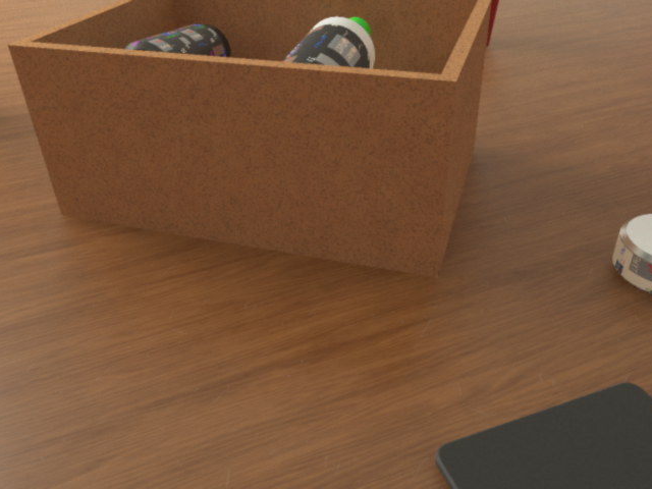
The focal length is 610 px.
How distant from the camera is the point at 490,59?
99.4 cm

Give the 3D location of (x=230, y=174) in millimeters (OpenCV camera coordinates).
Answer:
(-82, -60, 524)

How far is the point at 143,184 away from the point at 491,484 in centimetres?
39.0

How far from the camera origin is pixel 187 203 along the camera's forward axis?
55.7 centimetres

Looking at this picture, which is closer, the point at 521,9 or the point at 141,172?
the point at 141,172

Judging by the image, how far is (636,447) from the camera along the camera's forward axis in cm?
36.0

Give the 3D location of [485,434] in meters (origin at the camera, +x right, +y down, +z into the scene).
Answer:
(0.097, 0.116, 0.371)

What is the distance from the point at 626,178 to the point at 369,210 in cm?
32.5

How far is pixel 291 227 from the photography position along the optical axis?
21.07 inches

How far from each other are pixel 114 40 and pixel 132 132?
163 mm

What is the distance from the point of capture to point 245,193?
53.0 centimetres

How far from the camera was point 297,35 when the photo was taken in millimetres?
697

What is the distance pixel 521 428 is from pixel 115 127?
40.6 centimetres

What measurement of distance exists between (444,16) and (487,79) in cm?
30.2

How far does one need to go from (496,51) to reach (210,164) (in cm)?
68.6

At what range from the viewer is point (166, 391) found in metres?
0.419

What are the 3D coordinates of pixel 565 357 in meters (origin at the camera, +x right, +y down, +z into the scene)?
(0.172, 0.080, 0.435)

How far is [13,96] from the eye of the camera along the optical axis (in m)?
0.907

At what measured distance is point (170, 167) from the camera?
54.1 cm
